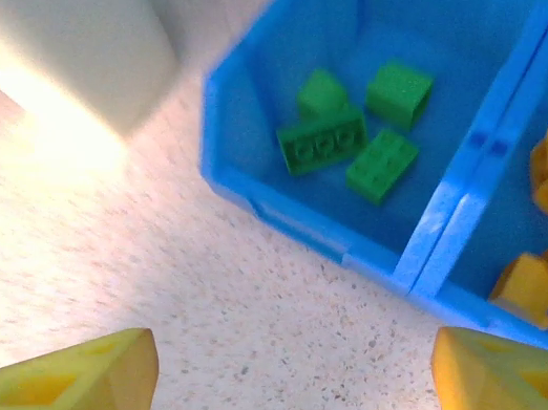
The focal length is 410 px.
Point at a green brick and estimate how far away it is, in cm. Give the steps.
Position in the image: (313, 145)
Edge pixels: (282, 154), (364, 126)
Apparent size = sqrt((364 - 282)^2 + (154 - 126)^2) = 87 px
Actual size ≈ 6.4 cm
Depth = focal length * actual size / apparent size = 410 * 6.4 / 87 = 30.2 cm
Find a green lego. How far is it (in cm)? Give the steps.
Position in the image: (383, 162)
Edge pixels: (358, 193), (401, 137)
Apparent size = sqrt((401 - 358)^2 + (193 - 137)^2) = 71 px
Actual size ≈ 5.2 cm
Depth = focal length * actual size / apparent size = 410 * 5.2 / 71 = 30.0 cm
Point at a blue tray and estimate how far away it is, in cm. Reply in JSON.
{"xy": [462, 9], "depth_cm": 32.6}
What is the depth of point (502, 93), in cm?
20.3
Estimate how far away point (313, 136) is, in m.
0.30
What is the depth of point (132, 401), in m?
0.08
